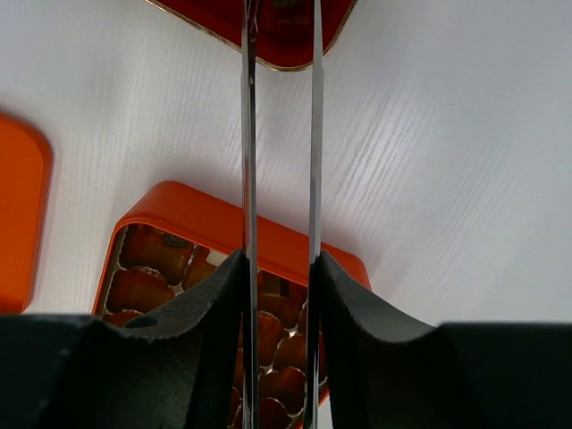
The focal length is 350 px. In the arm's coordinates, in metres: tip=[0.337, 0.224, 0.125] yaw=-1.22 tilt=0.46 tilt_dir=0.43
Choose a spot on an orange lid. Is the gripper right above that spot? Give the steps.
Orange lid: pixel (24, 149)
Where the gripper would land: (290, 176)
Error right in the image ≈ -0.184 m
Error up in the image ≈ 0.021 m
Image right, in the arm's axes = (cos(yaw), sin(yaw)) = (cos(-1.22), sin(-1.22)) = (0.344, -0.939)
Image up, in the arm's axes = (-sin(yaw), cos(yaw)) = (0.939, 0.344)
Move = error right × image right + error up × image up = -0.184 × (0.344, -0.939) + 0.021 × (0.939, 0.344) = (-0.044, 0.180) m
Goal = tip + move = (0.337, 0.224) + (-0.044, 0.180) = (0.293, 0.404) m
Length of the move = √((-0.044)² + 0.180²) = 0.185 m
Lined up (within 0.02 m)? 0.185 ≥ 0.02, so no
